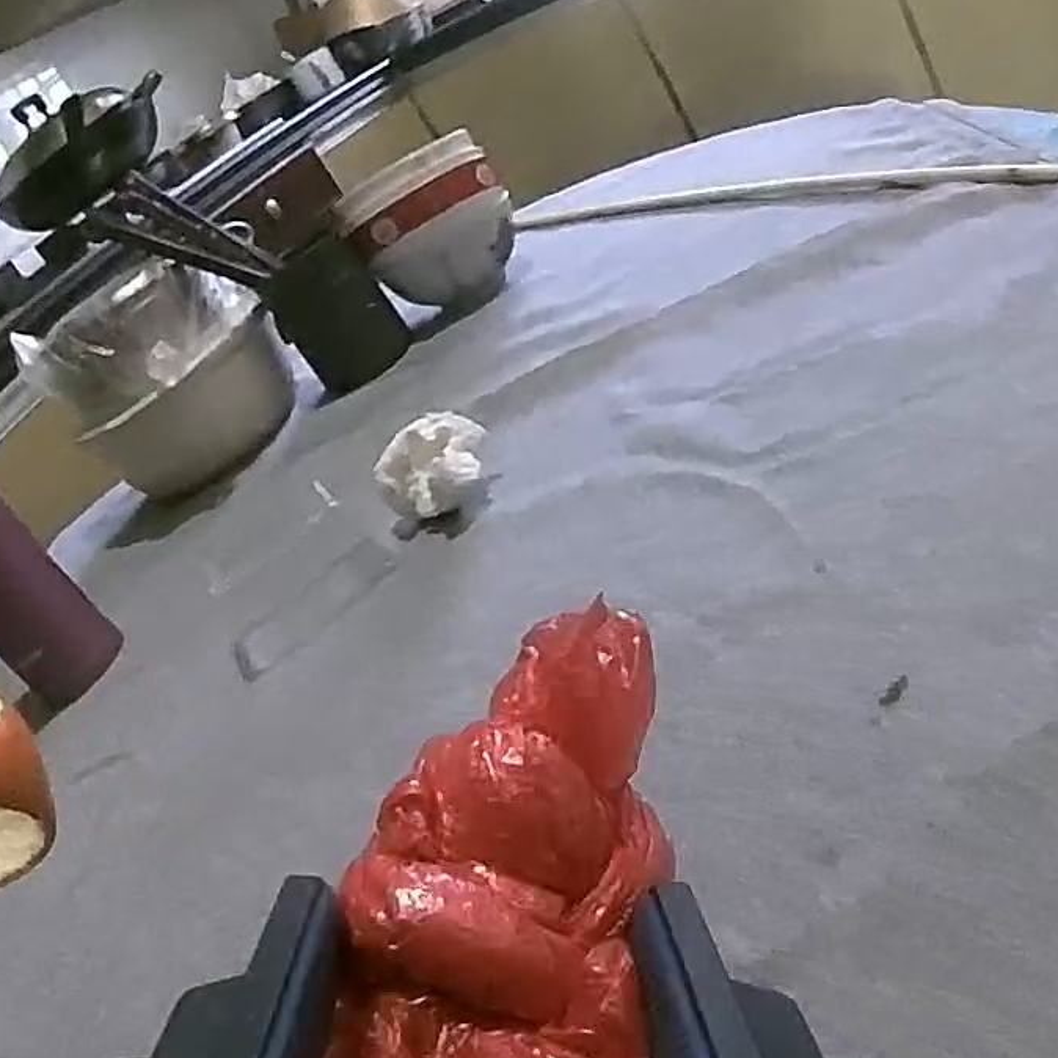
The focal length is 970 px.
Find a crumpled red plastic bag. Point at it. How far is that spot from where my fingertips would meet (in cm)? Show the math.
Where the fingertips would meet: at (480, 914), depth: about 12.9 cm
Crumpled red plastic bag: at (507, 956), depth: about 10.9 cm
Ahead = object depth - fingertip depth = 10.9 - 12.9 = -2.0 cm
Right of the fingertips: about 0.3 cm
Down from the fingertips: about -0.1 cm
Total distance = sqrt(ahead^2 + right^2 + down^2) = sqrt((-2.0)^2 + 0.3^2 + (-0.1)^2) = 2.0 cm
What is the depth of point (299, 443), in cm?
62.8
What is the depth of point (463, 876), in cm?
11.6
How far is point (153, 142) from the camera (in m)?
1.27
